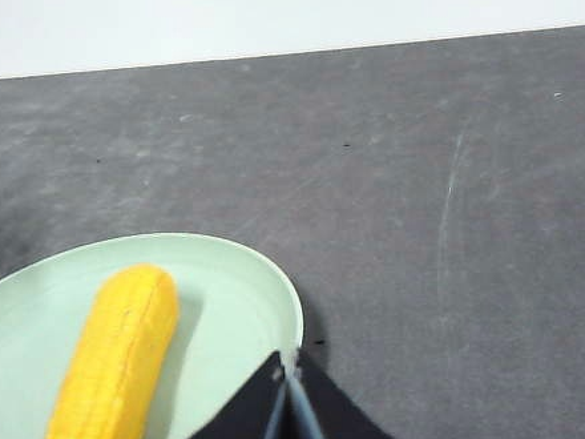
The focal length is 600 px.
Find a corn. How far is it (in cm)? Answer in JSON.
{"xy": [96, 427], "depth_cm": 23.7}
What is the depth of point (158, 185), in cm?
49.5
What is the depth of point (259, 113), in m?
0.602
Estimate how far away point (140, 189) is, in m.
0.492
